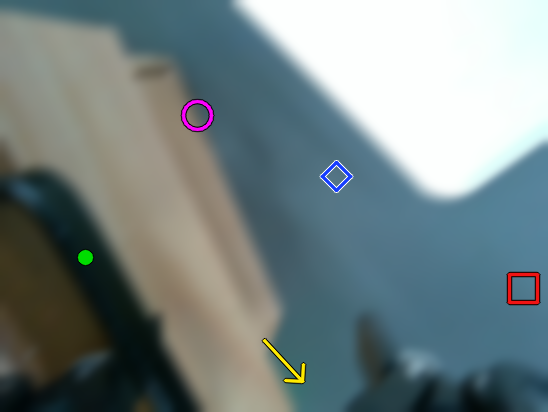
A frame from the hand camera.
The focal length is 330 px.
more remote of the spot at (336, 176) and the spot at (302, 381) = the spot at (302, 381)
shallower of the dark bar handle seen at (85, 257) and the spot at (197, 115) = the dark bar handle seen at (85, 257)
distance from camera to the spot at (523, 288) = 329 millimetres
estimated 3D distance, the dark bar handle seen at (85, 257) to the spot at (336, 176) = 282 millimetres
